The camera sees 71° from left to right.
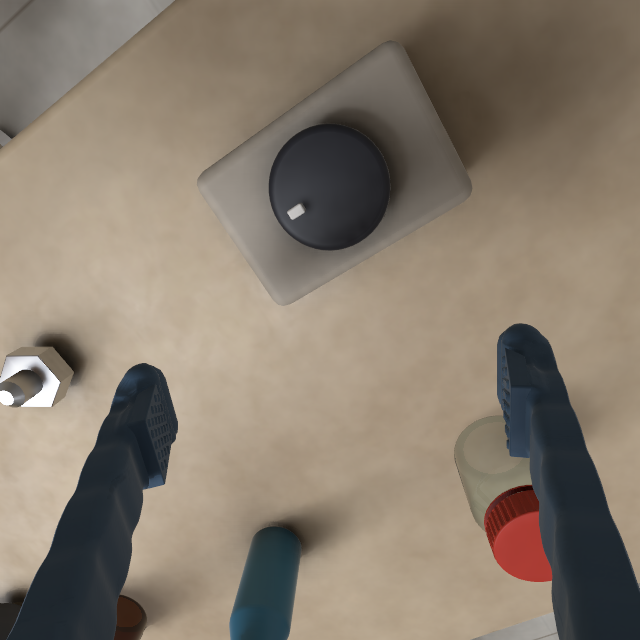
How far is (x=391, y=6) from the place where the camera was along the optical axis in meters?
0.274

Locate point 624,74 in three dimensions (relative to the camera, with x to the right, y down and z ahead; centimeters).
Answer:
(18.8, -15.1, 27.6)

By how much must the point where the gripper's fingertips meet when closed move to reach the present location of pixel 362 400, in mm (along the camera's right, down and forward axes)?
(31, 42, 191)

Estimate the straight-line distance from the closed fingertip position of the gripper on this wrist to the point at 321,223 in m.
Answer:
0.085

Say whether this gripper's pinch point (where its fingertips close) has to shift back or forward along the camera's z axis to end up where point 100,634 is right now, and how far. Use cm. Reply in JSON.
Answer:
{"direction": "back", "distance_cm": 8.5}

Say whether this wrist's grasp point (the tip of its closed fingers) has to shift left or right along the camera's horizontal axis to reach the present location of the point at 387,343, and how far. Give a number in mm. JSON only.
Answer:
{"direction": "right", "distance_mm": 49}

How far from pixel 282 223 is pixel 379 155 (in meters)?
0.057

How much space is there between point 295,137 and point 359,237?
56 millimetres

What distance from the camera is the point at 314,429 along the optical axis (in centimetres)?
37.9

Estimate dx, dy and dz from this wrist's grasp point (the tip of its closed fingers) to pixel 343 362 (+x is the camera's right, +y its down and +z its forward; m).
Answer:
(0.015, 0.010, 0.181)

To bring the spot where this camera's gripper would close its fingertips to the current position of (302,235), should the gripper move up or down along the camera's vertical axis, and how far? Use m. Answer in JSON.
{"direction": "up", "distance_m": 0.066}

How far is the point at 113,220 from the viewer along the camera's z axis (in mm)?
332

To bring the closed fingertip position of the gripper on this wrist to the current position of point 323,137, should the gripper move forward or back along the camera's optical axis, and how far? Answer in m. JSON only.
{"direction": "forward", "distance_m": 0.034}

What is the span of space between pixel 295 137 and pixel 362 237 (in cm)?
5.7

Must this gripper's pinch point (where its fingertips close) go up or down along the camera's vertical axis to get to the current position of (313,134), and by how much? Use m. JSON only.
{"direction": "up", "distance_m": 0.110}

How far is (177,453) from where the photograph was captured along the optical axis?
399mm

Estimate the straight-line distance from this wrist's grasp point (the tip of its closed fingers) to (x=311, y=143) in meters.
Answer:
0.112

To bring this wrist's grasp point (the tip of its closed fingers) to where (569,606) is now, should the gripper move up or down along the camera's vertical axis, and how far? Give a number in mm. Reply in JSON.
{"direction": "down", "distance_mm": 23}

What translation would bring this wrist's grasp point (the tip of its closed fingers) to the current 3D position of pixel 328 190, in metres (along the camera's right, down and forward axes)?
(0.000, -0.086, 0.042)

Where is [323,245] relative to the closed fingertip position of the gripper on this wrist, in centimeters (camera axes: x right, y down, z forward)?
(-0.2, -6.1, 5.1)
